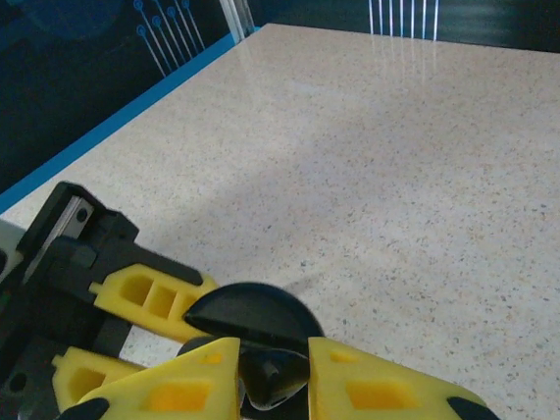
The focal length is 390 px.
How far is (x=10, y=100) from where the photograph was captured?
1.959 ft

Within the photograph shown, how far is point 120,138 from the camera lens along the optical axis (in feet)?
2.08

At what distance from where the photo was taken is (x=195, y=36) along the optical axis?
795 mm

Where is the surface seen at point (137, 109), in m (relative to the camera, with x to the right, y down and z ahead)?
(-0.270, -0.191, 0.721)

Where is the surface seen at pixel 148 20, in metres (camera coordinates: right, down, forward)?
(-0.247, -0.356, 0.712)

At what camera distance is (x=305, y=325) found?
0.11 m

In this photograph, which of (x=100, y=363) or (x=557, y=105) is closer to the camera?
(x=100, y=363)

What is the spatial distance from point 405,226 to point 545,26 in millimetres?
340

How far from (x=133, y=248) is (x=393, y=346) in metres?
0.23

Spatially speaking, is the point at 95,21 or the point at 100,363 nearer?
the point at 100,363

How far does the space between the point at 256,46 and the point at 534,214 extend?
1.889ft

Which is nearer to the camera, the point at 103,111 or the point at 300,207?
the point at 300,207

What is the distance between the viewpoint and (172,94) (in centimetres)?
69.5

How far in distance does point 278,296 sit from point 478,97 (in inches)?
18.04

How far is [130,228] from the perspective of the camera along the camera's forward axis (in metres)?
0.18

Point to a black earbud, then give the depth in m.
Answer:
(276, 380), 0.086 m

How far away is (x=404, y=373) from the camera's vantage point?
0.07 meters

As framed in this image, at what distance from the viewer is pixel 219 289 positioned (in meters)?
0.12
